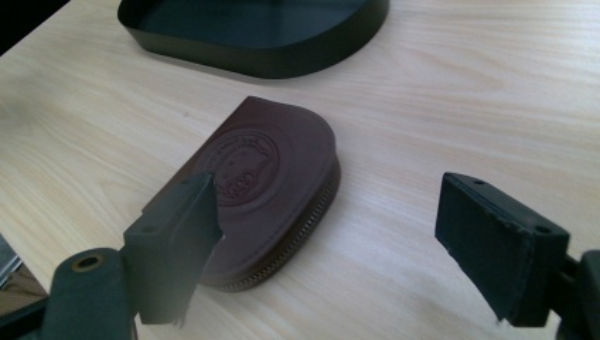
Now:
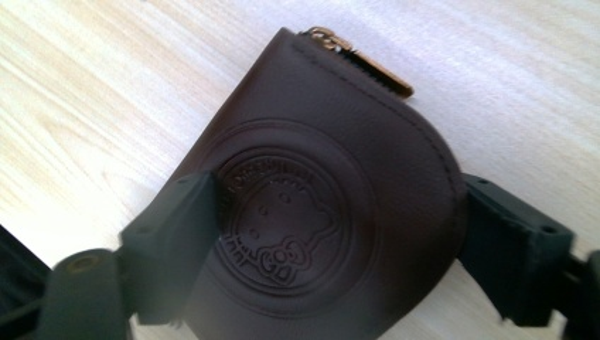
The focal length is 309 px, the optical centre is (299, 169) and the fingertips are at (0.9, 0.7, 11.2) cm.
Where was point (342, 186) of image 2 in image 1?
[273, 140]
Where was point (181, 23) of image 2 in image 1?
[205, 123]
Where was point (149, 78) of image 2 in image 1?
[178, 148]
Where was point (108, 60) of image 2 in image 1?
[157, 144]
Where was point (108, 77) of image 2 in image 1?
[154, 151]
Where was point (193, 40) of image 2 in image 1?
[209, 128]
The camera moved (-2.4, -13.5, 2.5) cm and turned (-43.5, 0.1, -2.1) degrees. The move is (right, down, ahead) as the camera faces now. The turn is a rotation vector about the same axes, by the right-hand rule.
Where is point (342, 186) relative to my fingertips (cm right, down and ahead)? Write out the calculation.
Match in image 1: (273, 140)
Lens distortion: small
Without the rotation = (273, 140) rotated by (43.5, -0.1, 2.1) degrees = (267, -187)
Shift in y = -187 − 186 = -373 px
Pixels from centre = -187 − 169 = -356 px
Depth = (focal length × move down − pixels from centre × move ahead) / shift = (309 × (-13.5) − (-356) × 2.5) / (-373) = (-4171.5 − (-890)) / (-373) = -3281.5 / (-373) = 8.8 cm
Right of the camera = (x − centre x) × depth / focal length = (342 − 299) × 8.8 / 309 = 1.2 cm
Down from the camera = (y − centre y) × depth / focal length = (186 − 169) × 8.8 / 309 = 0.5 cm
From the fingertips = (right, down, depth) − fingertips = (1.2, 0.5, 8.8) − (0.9, 0.7, 11.2) = (0.3, -0.2, -2.4) cm
Between the fingers? yes
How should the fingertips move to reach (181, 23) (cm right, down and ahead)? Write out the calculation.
Match in image 1: (205, 123)
Lens distortion: small
Without the rotation = (205, 123) rotated by (43.5, -0.1, 2.1) degrees = (155, -234)
Shift in y = -234 − 23 = -257 px
Pixels from centre = -234 − 169 = -403 px
Depth = (focal length × move down − pixels from centre × move ahead) / shift = (309 × (-13.5) − (-403) × 2.5) / (-257) = (-4171.5 − (-1007.5)) / (-257) = -3164 / (-257) = 12.3 cm
Right of the camera = (x − centre x) × depth / focal length = (181 − 299) × 12.3 / 309 = -4.7 cm
Down from the camera = (y − centre y) × depth / focal length = (23 − 169) × 12.3 / 309 = -5.8 cm
From the fingertips = (right, down, depth) − fingertips = (-4.7, -5.8, 12.3) − (0.9, 0.7, 11.2) = (-5.6, -6.5, 1.1) cm
Between the fingers? no
